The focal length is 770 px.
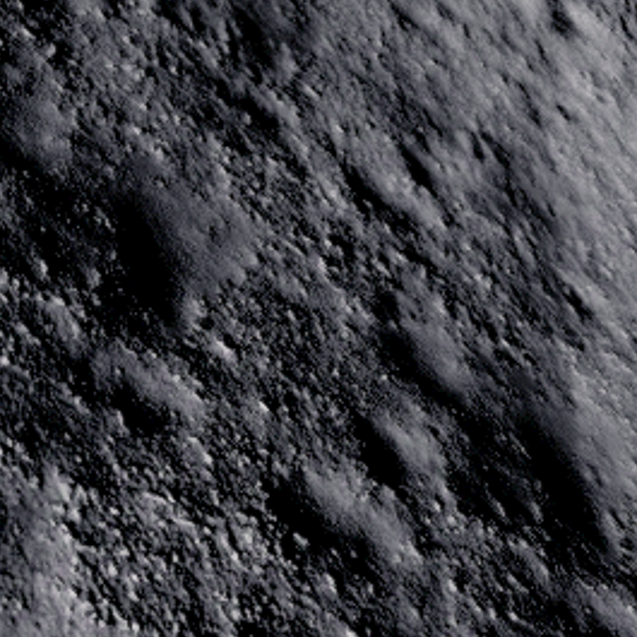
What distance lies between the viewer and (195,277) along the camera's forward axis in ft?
20.9

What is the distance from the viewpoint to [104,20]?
7758 mm

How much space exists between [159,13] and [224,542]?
5.89 metres

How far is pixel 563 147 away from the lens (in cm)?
1179

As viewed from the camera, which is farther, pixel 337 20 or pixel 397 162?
pixel 337 20

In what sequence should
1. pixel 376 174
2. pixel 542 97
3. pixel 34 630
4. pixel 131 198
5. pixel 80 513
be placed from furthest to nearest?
pixel 542 97, pixel 376 174, pixel 131 198, pixel 80 513, pixel 34 630

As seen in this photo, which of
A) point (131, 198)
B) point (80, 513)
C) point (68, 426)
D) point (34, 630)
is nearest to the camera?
point (34, 630)

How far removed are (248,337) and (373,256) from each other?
2101 millimetres

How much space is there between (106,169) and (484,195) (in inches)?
191

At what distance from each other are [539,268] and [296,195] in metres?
3.16

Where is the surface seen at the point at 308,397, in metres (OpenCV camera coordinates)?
(-0.12, 0.66, 6.15)

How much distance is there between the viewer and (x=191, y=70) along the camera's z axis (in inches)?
319

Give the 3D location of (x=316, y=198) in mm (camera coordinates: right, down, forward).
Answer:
(-106, -1133, 7972)

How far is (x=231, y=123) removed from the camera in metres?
7.99

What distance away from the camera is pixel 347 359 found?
6.71 metres

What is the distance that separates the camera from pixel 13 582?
398 centimetres

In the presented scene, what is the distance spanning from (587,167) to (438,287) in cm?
466

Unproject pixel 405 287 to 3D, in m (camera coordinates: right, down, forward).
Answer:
(0.75, -0.25, 7.85)

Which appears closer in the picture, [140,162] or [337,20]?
[140,162]

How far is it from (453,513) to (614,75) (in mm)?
10107

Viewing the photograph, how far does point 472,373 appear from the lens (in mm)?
7544

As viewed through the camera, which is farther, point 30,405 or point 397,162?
point 397,162

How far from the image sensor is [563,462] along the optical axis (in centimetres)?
741
